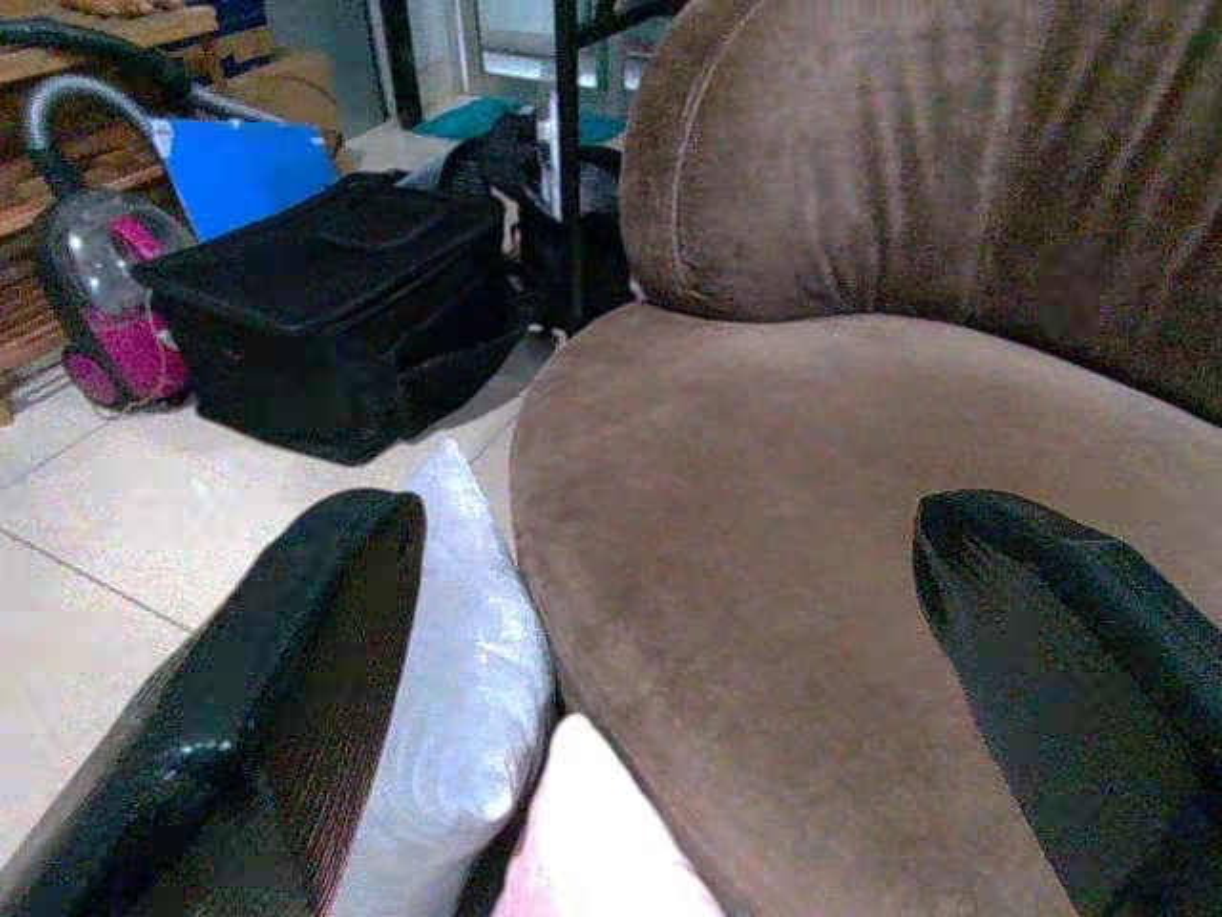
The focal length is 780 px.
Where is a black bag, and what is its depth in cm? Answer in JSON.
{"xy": [337, 323], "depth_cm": 97.2}
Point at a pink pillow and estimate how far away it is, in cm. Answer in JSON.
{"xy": [596, 854], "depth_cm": 38.3}
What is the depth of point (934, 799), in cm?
36.1
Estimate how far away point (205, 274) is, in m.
1.058
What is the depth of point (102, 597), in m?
0.939
